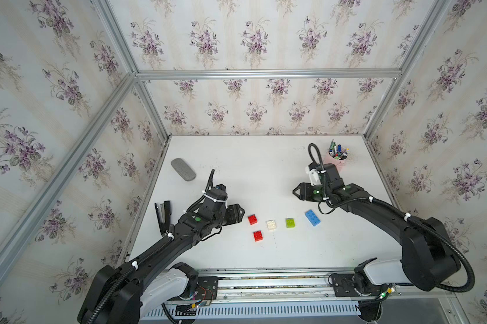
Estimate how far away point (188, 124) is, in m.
1.195
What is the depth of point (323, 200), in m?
0.660
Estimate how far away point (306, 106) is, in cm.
113.4
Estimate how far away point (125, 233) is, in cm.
90.5
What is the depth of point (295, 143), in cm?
122.4
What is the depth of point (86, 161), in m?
0.712
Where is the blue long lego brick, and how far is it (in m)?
(314, 220), 0.895 m
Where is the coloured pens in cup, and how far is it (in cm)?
(335, 151), 102.6 cm
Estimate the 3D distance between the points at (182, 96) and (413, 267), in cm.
108.3
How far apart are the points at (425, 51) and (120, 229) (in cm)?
143.5
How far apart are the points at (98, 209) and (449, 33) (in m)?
1.398
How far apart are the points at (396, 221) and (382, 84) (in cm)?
78.7
